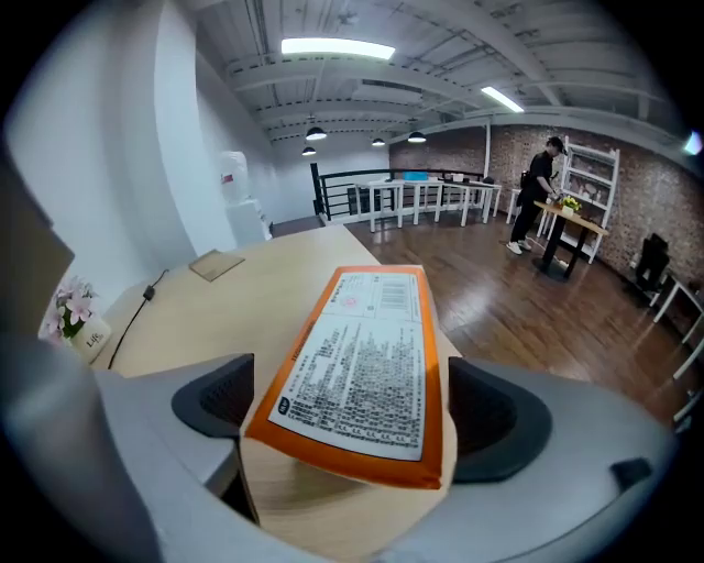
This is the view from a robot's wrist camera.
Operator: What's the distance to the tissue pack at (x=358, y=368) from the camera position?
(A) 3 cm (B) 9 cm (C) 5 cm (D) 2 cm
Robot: B
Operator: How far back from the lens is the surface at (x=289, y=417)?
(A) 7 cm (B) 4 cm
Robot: A
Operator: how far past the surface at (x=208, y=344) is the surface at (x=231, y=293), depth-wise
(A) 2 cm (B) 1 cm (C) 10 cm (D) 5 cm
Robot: C
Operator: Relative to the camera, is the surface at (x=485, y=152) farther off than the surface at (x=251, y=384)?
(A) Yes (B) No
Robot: A
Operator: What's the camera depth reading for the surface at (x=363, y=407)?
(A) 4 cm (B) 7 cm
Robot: B
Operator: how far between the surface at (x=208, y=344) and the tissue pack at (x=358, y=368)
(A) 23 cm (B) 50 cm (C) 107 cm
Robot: A
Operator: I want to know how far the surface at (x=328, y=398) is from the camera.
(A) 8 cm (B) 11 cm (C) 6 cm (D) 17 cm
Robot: A
